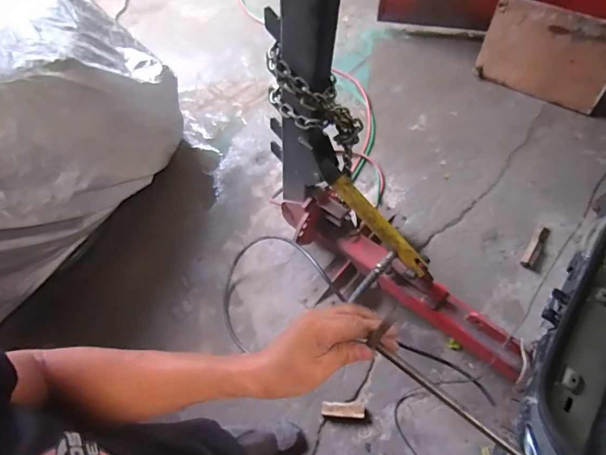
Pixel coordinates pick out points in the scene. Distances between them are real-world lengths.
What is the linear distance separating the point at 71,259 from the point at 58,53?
0.749 metres

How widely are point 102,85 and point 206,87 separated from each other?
870mm

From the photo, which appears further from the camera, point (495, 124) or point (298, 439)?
point (495, 124)

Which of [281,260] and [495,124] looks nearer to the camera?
[281,260]

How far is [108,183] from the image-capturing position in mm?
1471

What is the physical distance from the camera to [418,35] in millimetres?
2467

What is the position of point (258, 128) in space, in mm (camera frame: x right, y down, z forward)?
(-218, -497, 2014)

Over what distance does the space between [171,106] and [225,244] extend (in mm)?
595

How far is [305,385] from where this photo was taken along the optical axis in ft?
1.266

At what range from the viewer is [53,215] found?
138.2 centimetres

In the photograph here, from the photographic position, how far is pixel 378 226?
4.025 ft

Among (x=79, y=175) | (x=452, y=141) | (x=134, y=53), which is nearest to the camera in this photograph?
(x=79, y=175)

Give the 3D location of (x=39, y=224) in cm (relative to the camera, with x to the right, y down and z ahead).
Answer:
(-87.2, -0.6, 136.2)

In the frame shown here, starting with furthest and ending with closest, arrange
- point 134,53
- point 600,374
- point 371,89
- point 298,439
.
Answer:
point 371,89 → point 134,53 → point 298,439 → point 600,374

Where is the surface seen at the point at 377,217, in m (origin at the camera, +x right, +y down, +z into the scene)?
(0.237, -0.029, 1.220)

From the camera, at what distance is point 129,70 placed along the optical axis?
4.964 feet

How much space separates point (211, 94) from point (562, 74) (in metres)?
1.845

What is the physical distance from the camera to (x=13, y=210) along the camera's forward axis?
50.62 inches

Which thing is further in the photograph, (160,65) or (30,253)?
(160,65)

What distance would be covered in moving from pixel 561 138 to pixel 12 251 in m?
2.385

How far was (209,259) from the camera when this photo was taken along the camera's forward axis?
167.8cm

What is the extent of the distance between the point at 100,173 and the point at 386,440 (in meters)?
1.337

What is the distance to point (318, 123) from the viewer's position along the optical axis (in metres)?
1.059
